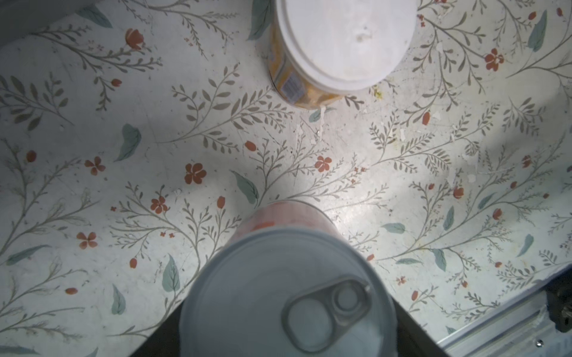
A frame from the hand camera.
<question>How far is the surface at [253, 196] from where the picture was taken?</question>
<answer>It's 0.168m away.</answer>
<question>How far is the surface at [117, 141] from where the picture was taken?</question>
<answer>It's 0.146m away.</answer>
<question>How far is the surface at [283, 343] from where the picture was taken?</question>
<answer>It's 0.074m away.</answer>
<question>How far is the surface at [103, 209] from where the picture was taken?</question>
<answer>It's 0.151m away.</answer>
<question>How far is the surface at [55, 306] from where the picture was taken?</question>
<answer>It's 0.157m away.</answer>
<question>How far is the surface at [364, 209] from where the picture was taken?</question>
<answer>It's 0.186m away.</answer>
